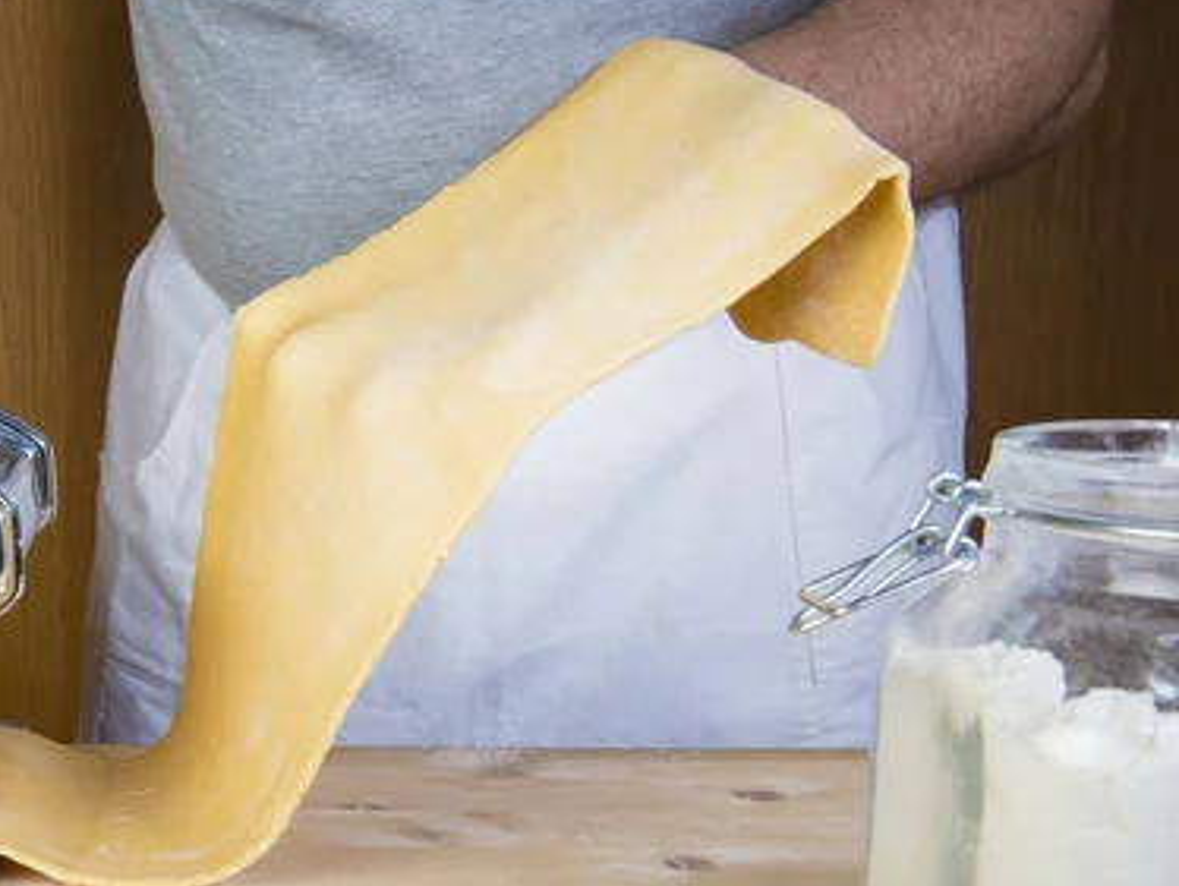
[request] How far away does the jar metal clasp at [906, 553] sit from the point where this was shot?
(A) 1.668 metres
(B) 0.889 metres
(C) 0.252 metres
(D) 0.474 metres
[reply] B
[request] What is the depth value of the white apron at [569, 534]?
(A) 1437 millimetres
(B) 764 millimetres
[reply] A
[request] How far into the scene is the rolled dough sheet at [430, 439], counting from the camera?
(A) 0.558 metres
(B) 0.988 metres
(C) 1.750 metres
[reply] B
